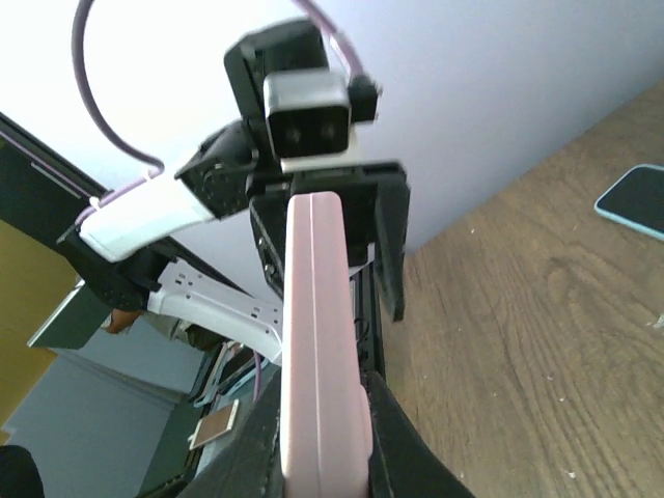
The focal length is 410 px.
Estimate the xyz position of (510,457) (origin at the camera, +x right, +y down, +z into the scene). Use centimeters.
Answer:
(17.9, 20.6, 39.6)

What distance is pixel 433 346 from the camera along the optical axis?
57.1 centimetres

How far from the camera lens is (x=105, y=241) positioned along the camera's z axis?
0.435m

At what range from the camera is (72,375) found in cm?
305.2

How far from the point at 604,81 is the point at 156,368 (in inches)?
133.97

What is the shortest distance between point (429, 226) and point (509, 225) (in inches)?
8.22

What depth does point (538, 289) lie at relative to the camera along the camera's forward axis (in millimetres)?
497

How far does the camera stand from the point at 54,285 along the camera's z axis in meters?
3.184

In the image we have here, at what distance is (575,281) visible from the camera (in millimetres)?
466

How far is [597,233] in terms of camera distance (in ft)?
1.595

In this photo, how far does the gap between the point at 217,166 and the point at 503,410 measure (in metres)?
0.382

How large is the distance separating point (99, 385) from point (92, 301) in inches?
104.33

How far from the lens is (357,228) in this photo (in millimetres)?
266

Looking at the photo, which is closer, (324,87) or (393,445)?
(393,445)

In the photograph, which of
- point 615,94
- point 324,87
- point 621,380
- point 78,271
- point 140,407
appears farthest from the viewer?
point 140,407

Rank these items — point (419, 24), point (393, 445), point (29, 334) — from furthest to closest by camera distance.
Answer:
point (29, 334) → point (419, 24) → point (393, 445)

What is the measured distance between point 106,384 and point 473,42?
3.509 m

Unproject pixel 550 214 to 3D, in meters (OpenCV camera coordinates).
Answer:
(0.308, -0.048, 0.562)

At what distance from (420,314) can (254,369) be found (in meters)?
0.435

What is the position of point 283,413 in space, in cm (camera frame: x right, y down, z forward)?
(-0.7, 2.5, 6.2)

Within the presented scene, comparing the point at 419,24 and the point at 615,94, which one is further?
the point at 615,94

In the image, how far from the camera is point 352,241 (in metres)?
0.270
